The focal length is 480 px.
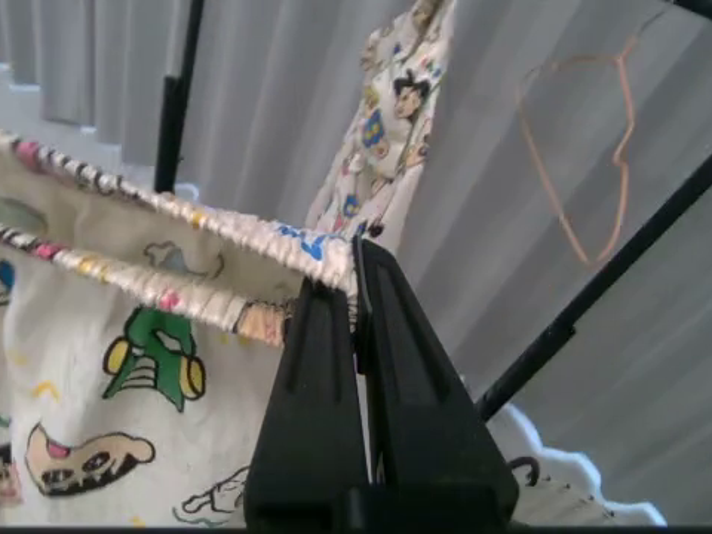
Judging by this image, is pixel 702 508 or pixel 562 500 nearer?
pixel 562 500

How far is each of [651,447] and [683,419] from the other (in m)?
0.124

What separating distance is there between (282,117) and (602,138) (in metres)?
0.831

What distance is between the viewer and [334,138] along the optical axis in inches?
53.84

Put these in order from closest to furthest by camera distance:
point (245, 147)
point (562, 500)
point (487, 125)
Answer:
point (562, 500) → point (487, 125) → point (245, 147)

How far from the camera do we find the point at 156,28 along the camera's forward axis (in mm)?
1447

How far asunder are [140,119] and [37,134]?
1.331 feet

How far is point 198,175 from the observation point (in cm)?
166.1

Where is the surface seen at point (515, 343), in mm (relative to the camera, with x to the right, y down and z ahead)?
(431, 210, 1364)

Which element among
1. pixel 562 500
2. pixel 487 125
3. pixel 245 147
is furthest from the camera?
pixel 245 147

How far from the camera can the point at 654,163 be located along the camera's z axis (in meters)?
1.049

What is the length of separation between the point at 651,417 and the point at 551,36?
0.955 meters

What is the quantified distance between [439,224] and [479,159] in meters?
0.208

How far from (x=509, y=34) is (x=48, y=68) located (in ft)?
5.320

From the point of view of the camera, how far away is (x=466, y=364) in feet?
4.815

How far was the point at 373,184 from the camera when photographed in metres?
0.622

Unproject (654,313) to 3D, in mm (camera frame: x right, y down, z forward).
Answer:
(683, 108, 1172)

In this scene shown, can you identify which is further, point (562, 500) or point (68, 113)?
point (68, 113)

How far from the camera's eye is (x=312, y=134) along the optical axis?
4.594 feet

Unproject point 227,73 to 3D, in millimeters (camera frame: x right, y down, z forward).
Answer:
(-393, -589, 1423)

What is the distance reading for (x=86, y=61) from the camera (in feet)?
5.345

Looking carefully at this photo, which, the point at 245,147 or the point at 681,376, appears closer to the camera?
the point at 681,376

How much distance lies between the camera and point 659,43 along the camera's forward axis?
96.7cm
